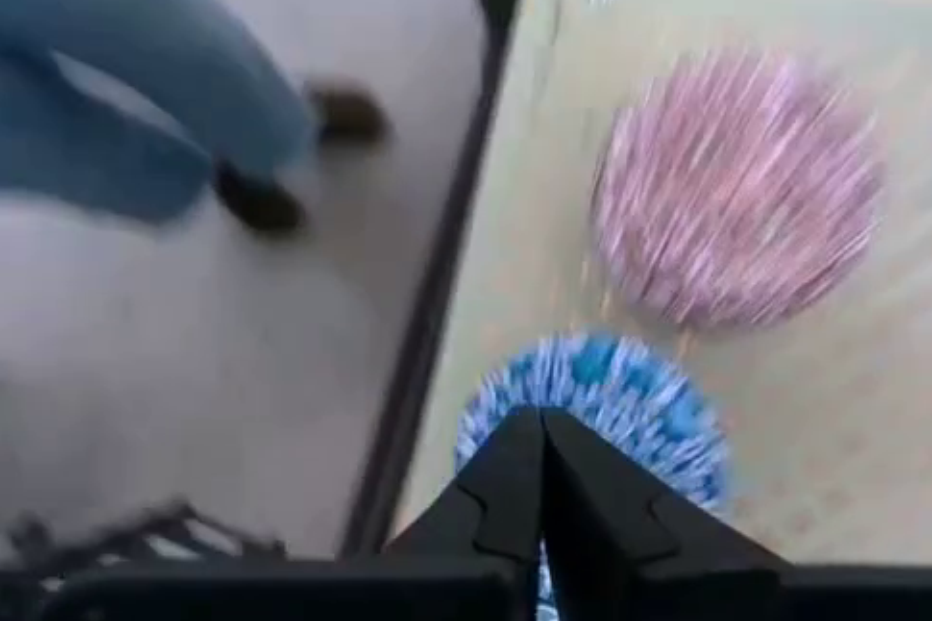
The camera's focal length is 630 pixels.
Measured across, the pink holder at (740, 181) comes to 6 centimeters.
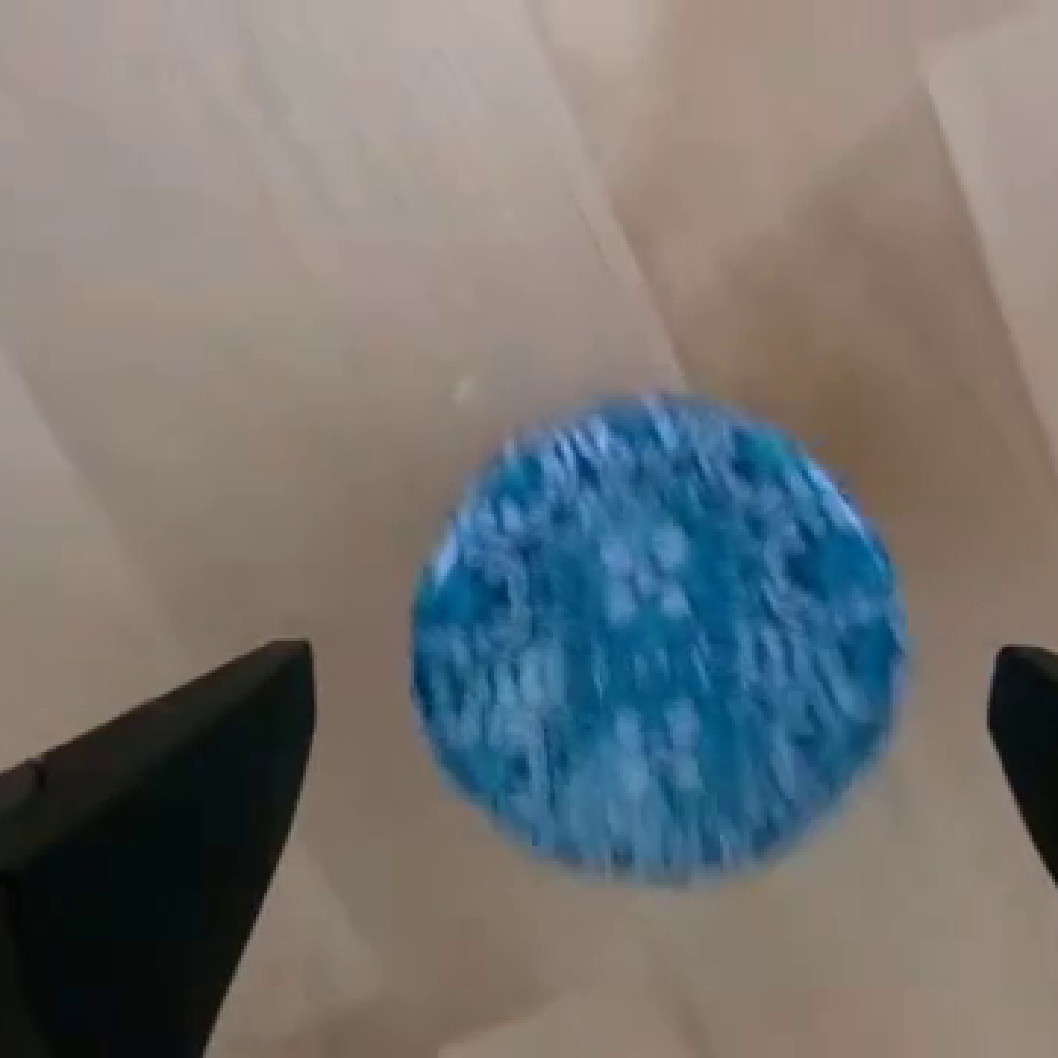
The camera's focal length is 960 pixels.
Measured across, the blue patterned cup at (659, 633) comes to 6 centimeters.
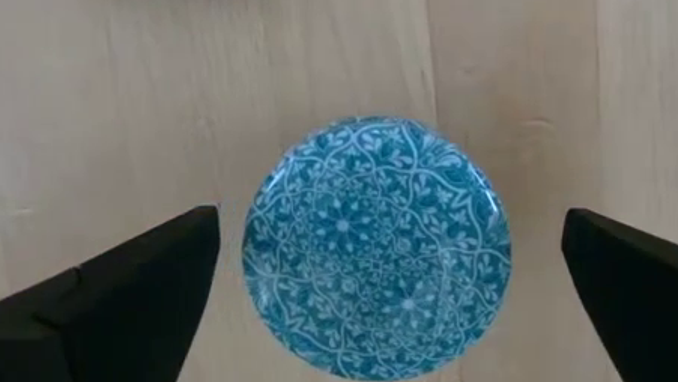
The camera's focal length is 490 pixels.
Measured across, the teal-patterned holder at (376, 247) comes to 6 centimeters.
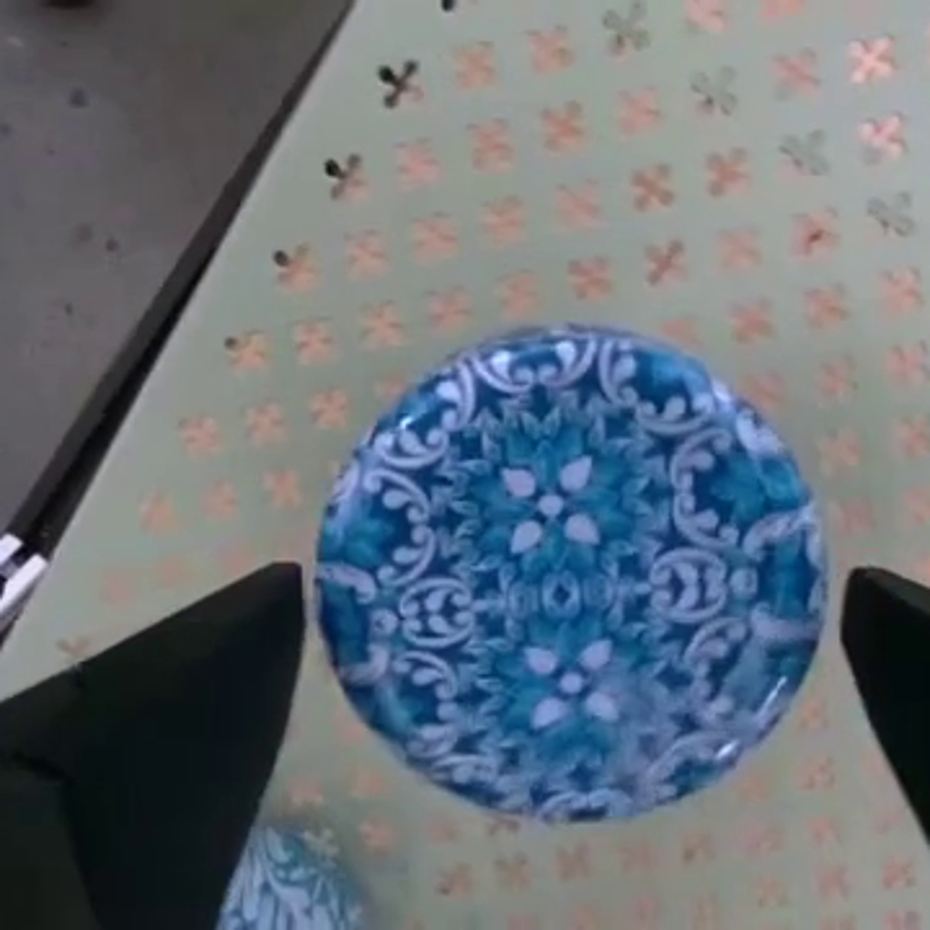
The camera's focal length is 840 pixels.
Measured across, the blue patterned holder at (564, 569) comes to 6 centimeters.
